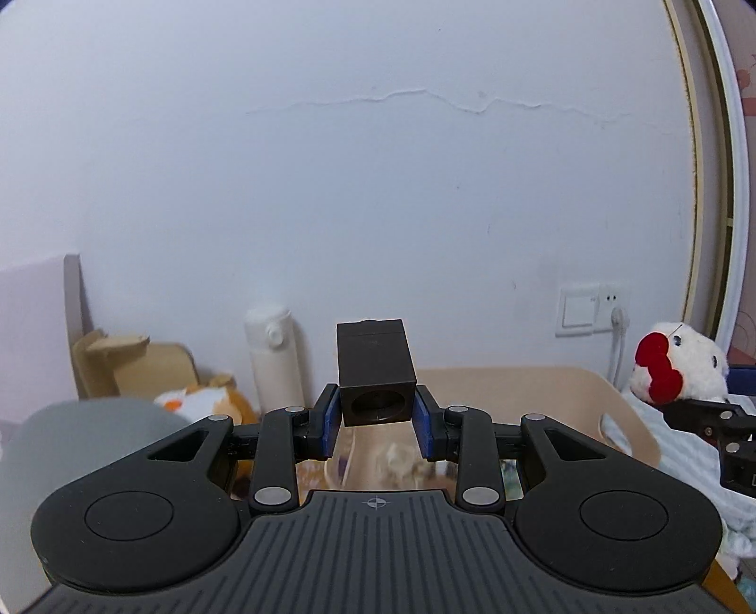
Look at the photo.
Would the dark brown box at [376, 373] make it through a 7 cm-wide passage?
Yes

Out of the dark brown box at [376, 373] and the white flask at [274, 354], which is closer in?
the dark brown box

I need to know which of the orange plush at [213, 401] and the cardboard box at [133, 363] is farther from the camera.
That would be the cardboard box.

What depth would a depth sensor at the camera report for the beige bin at [558, 382]? (in centimetres) A rough figure will do.
That's 39 cm.

